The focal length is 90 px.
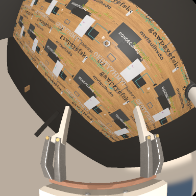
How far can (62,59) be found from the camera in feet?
1.344

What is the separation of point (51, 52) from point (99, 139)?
8.544ft

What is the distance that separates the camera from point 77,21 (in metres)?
0.273

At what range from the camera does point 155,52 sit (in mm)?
249

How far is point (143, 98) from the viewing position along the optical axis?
1.212ft

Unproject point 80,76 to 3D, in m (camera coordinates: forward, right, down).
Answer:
(0.431, -0.091, -0.110)

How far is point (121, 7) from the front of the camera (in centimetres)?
19.0

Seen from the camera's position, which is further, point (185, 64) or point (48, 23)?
point (185, 64)

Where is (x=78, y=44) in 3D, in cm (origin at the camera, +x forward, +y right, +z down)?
(33.8, -8.7, -24.8)

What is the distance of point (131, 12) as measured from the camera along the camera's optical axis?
0.193 meters

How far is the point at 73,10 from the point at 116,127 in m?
0.719

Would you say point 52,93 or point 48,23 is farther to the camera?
point 52,93

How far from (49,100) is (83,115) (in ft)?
7.369

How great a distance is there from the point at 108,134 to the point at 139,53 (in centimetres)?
56.6

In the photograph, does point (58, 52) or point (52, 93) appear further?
point (52, 93)

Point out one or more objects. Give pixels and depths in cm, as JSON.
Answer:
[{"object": "nut", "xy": [104, 43], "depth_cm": 29.5}]

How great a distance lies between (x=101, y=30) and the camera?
27.4 centimetres

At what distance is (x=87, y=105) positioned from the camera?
52.4 cm
